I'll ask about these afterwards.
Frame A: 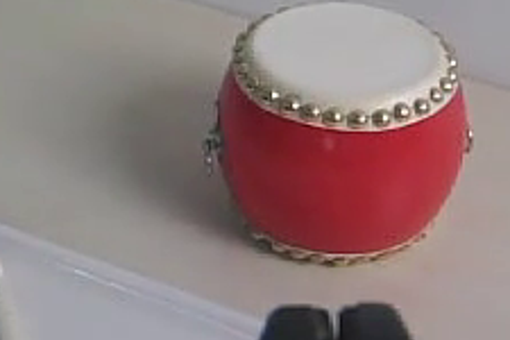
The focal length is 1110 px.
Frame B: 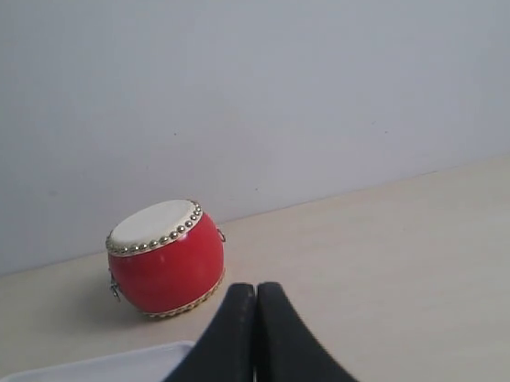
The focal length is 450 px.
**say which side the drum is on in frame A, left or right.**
right

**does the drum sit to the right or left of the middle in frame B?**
left

